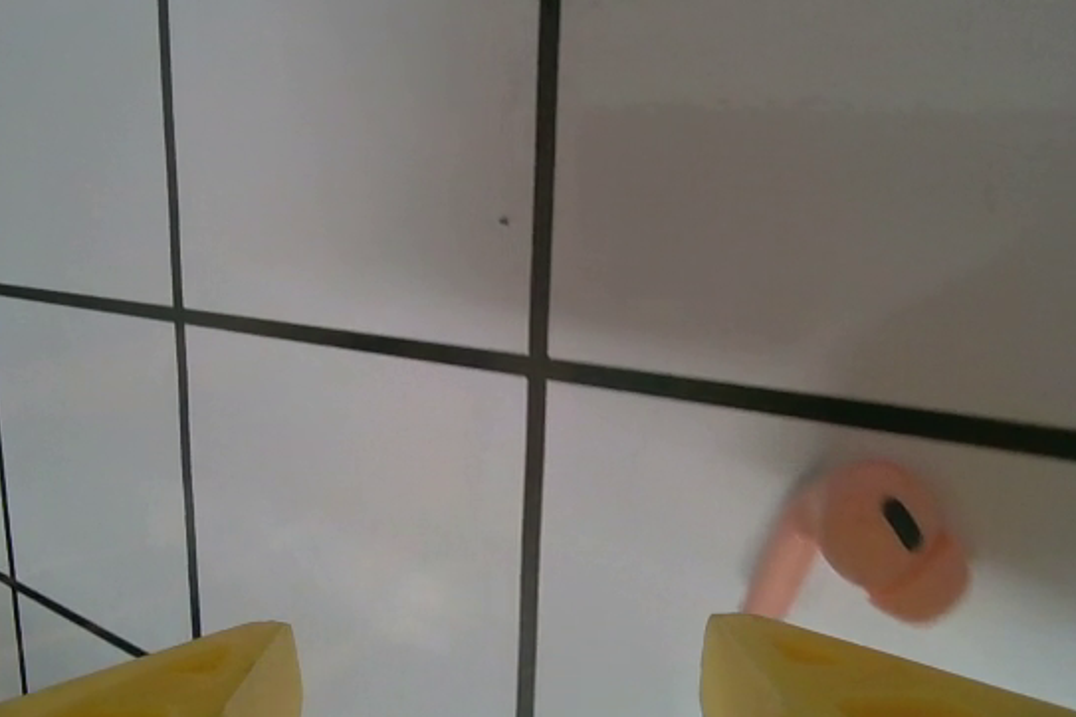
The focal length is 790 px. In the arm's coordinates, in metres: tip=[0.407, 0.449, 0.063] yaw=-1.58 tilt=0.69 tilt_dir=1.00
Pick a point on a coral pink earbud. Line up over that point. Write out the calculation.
Coral pink earbud: at (870, 517)
Spot straight below the gripper: (647, 550)
Gap right in the image ≈ 0.033 m
Gap up in the image ≈ 0.011 m
Image right, in the arm's axes = (cos(yaw), sin(yaw)) = (cos(-1.58), sin(-1.58)) = (-0.009, -1.000)
Image up, in the arm's axes = (-sin(yaw), cos(yaw)) = (1.000, -0.009)
Move = gap right · image right + gap up · image up = 0.033 · (-0.009, -1.000) + 0.011 · (1.000, -0.009) = (0.011, -0.033) m
New position = tip + move = (0.407, 0.449) + (0.011, -0.033) = (0.418, 0.416) m
Length of the move = √(0.011² + (-0.033)²) = 0.035 m
Lined up to begin with (within 0.02 m)? 0.035 ≥ 0.02, so no
